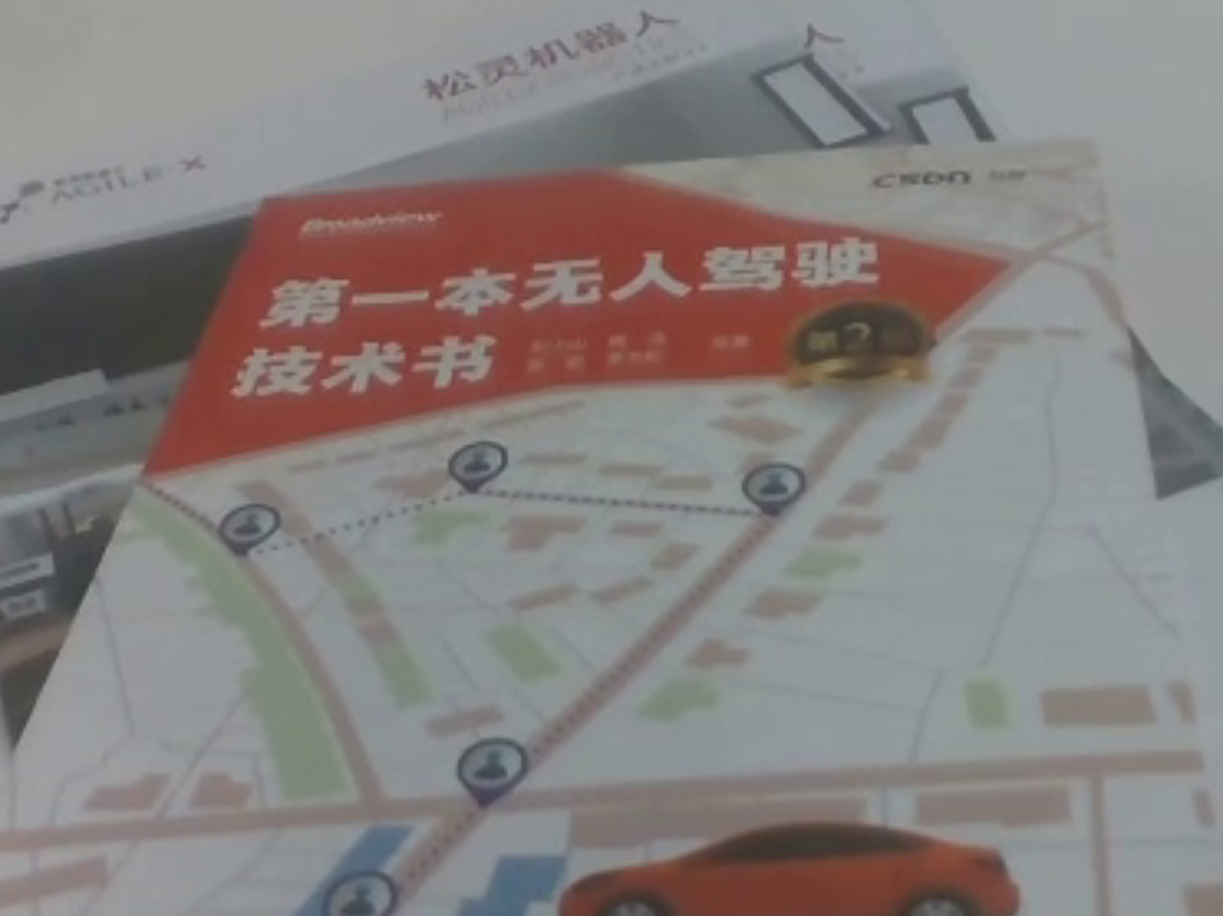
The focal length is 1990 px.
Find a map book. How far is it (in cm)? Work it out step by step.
Location: (611, 805)
Edges: (31, 721), (1194, 721)
Span in the image = 1194 - 31 = 1163 px
Actual span ≈ 17.9 cm
Distance from the camera = focal length × actual span / span in the image = 1990 × 17.9 / 1163 = 30.6 cm
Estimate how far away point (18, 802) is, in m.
0.31
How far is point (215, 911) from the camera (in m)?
0.28
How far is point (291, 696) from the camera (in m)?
0.32
